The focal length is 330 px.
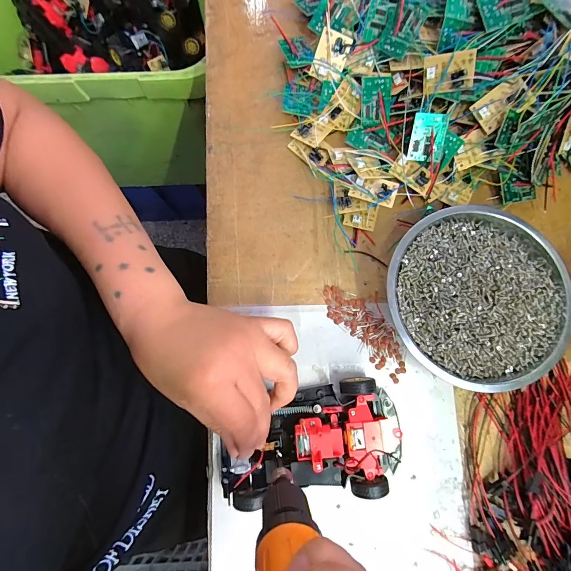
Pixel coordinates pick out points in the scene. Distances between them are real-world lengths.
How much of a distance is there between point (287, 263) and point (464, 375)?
174mm

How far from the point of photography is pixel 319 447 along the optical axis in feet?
0.836

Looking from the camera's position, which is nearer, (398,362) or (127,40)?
(398,362)

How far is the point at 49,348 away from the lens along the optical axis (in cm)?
19.6

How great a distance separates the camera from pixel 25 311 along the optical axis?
0.185 meters

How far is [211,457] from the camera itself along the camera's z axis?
28.6 cm

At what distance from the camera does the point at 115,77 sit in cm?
42.6

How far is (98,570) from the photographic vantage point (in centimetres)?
32.7

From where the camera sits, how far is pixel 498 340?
25.2cm

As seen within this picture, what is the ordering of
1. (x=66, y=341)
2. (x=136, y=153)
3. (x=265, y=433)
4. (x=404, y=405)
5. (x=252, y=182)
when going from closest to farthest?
(x=66, y=341) < (x=265, y=433) < (x=404, y=405) < (x=252, y=182) < (x=136, y=153)

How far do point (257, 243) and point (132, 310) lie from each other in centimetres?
13.0

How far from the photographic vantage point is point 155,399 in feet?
1.052

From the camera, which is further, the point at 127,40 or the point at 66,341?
the point at 127,40

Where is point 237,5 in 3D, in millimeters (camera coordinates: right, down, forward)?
(-52, -308, 360)

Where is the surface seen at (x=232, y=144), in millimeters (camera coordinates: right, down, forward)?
(-54, -144, 335)

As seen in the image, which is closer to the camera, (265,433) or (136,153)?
(265,433)

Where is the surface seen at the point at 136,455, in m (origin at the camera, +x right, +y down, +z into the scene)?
(-0.131, 0.149, 0.294)

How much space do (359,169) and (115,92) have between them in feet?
1.219

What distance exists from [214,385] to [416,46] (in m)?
0.338

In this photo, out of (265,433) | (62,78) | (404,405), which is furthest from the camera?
(62,78)

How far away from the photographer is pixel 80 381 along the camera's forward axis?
22.5cm

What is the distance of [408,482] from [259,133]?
0.351m

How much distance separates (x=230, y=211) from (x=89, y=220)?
0.121 m
